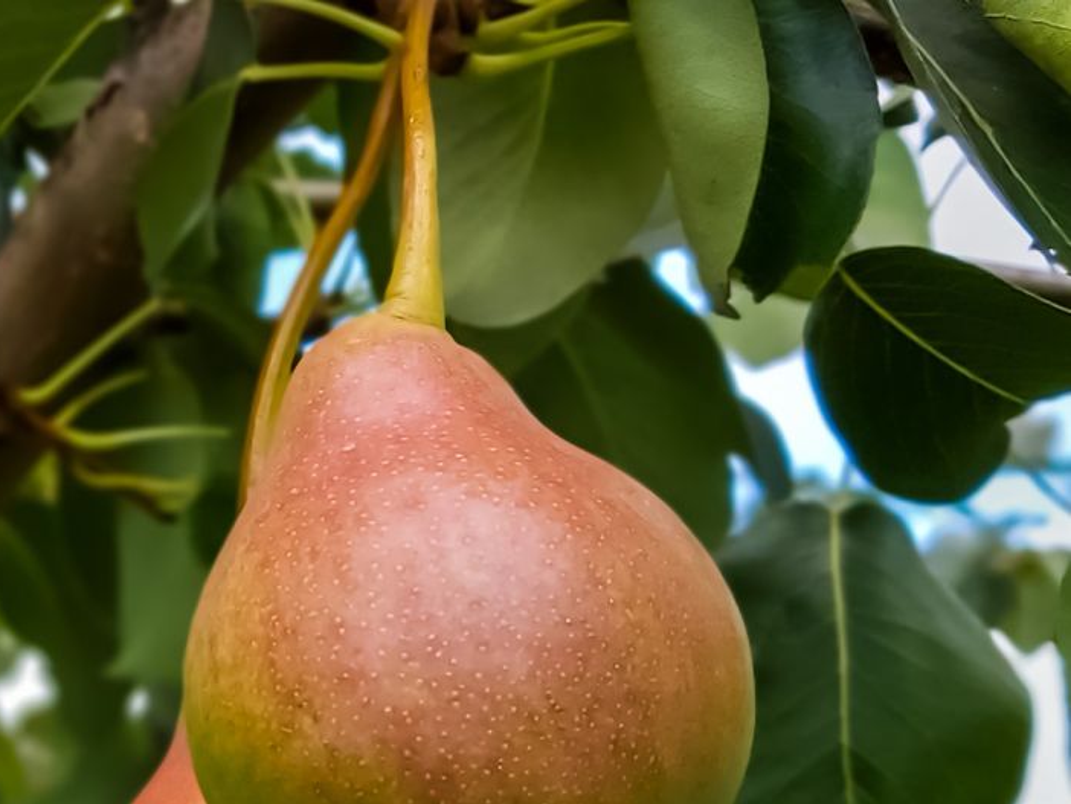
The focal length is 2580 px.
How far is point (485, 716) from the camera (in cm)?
28.1
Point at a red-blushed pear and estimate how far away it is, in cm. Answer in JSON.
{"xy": [455, 664], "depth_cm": 28.3}
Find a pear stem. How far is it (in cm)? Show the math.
Pixel: (311, 281)
Endpoints: (241, 498), (397, 61)
Apparent size = √((397 − 241)² + (498 − 61)²) = 464 px
True size ≈ 6.3 cm
Distance from the camera = focal length × true size / apparent size = 2580 × 6.3 / 464 = 35.0 cm
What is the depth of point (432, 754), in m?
0.281
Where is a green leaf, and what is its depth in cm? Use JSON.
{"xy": [864, 734], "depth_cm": 40.9}
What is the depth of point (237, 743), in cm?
28.9
